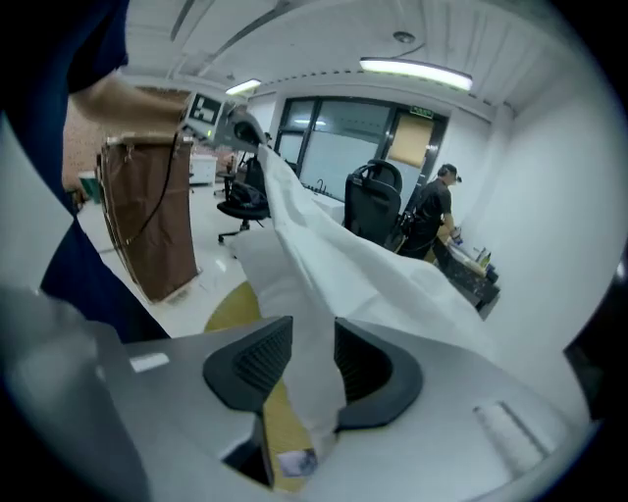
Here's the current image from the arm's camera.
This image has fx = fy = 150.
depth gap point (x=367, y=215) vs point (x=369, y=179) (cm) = 14.0
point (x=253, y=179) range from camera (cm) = 157.7
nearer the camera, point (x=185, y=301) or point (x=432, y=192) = point (x=185, y=301)
